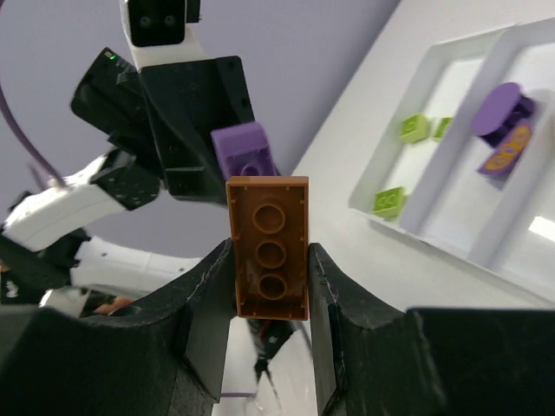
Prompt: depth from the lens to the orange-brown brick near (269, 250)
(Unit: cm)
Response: Roughly 13.9cm from the viewpoint.

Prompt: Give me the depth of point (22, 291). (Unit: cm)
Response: Around 49.7cm.

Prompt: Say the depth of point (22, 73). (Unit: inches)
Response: Roughly 25.6in from the viewpoint.

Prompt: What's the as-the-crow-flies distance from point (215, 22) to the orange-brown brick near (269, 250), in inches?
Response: Around 27.5in, point to point.

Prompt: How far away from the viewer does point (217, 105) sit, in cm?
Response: Estimated at 27.2cm.

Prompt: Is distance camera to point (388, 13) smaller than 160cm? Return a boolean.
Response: True

